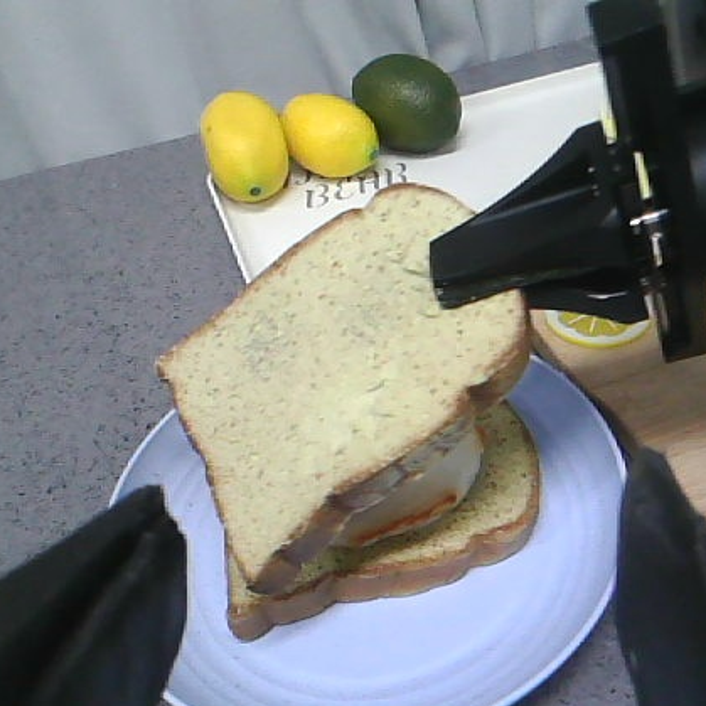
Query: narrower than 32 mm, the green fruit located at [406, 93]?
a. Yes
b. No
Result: b
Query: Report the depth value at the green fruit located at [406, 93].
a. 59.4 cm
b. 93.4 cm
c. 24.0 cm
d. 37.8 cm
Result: a
